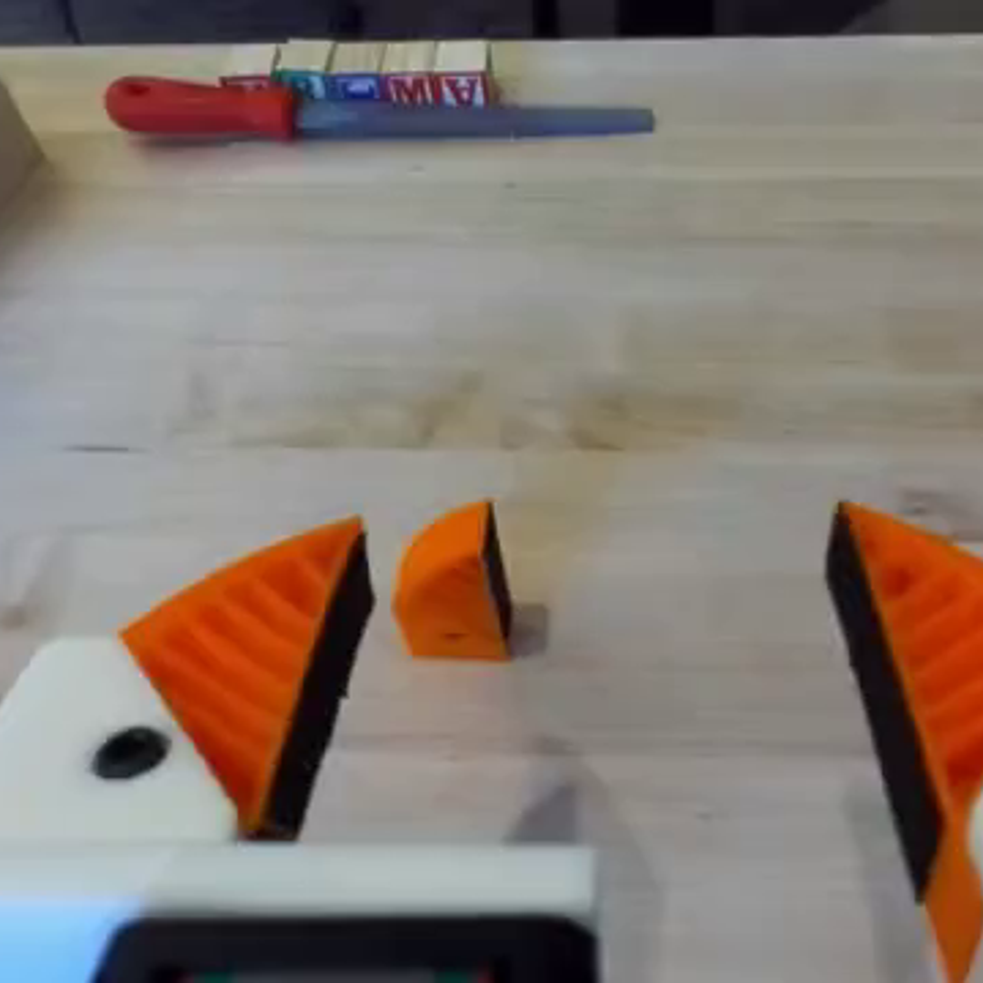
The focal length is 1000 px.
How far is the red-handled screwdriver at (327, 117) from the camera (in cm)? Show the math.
Physical span ≈ 28.3 cm
Edge pixels: (104, 103), (608, 135)
Span in the image = sqrt((608 - 104)^2 + (135 - 103)^2) = 505 px
Depth = focal length * physical span / span in the image = 1000 * 28.3 / 505 = 56.0 cm
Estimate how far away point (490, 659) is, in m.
0.390
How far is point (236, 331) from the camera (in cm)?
49.4
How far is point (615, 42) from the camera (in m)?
0.621
